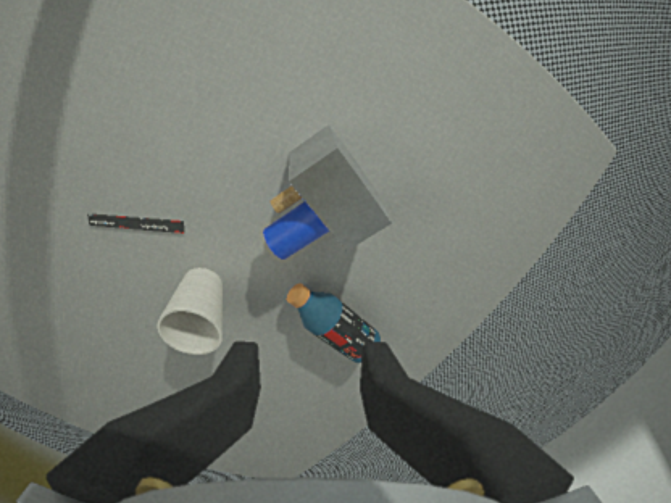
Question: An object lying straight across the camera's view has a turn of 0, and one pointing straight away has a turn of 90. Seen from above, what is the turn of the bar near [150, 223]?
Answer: around 9°

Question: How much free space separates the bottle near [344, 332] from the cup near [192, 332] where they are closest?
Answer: around 0.085 m

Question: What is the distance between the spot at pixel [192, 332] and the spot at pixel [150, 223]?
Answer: around 0.155 m

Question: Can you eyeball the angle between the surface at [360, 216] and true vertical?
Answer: around 90°

